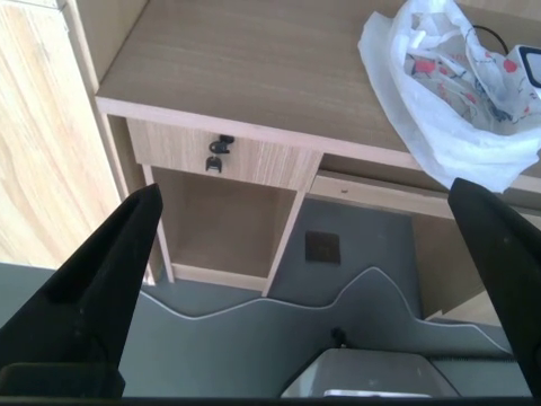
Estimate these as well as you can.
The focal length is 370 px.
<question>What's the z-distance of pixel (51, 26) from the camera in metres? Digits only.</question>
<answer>0.393</answer>
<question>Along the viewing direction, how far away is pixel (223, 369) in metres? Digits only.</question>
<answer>0.955</answer>
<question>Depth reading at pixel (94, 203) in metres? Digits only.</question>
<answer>0.667</answer>
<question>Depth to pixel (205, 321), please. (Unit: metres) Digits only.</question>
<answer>1.017</answer>
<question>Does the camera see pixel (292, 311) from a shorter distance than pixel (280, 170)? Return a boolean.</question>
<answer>False</answer>
